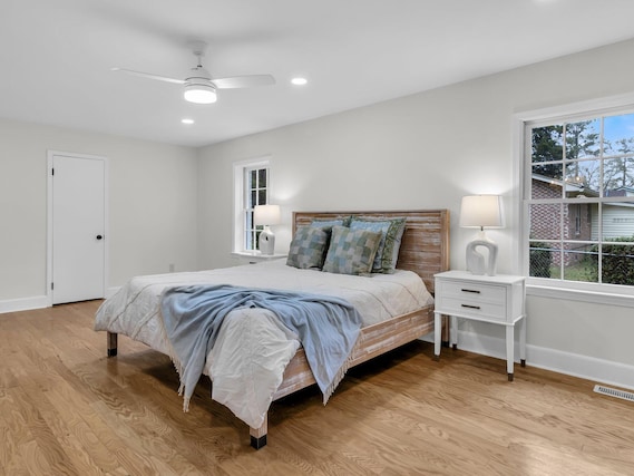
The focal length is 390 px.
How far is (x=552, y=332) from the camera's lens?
301cm

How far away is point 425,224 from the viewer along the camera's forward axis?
3.67 m

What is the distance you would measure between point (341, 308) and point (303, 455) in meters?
0.89

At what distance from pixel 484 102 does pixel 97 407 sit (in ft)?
12.0

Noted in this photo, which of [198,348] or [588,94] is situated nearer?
[198,348]

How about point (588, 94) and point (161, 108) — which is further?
point (161, 108)

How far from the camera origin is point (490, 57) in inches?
118

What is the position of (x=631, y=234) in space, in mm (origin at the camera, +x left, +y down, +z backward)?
(-2252, -24, -2786)

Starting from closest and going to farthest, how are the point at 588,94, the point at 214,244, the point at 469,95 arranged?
the point at 588,94
the point at 469,95
the point at 214,244

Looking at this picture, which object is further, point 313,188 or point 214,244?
point 214,244

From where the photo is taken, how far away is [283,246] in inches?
204

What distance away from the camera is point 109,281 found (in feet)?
18.7

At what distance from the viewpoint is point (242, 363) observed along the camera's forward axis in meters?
1.95

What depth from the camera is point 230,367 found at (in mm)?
1983

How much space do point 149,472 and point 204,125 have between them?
4274mm

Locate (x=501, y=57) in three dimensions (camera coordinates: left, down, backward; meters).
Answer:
(-1.42, -1.39, -2.99)

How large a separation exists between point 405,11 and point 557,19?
0.98m

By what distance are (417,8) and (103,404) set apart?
307 centimetres

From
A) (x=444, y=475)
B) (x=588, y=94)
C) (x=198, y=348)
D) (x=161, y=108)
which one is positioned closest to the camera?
(x=444, y=475)

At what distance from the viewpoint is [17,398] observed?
251 centimetres

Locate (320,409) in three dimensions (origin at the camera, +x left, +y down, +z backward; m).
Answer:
(-0.02, 1.04, -2.38)

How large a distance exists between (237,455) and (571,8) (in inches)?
122

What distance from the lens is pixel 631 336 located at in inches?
106
